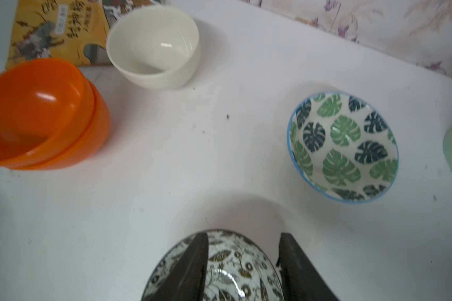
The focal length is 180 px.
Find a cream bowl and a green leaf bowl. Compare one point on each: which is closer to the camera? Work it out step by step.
Cream bowl: at (153, 40), depth ≈ 26.8 cm
Green leaf bowl: at (343, 147), depth ≈ 24.0 cm
Depths: 24.0 < 26.8
Answer: green leaf bowl
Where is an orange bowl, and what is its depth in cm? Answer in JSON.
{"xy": [39, 97], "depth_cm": 20.6}
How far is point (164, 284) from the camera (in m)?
0.062
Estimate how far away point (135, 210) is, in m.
0.213
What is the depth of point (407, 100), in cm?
28.3
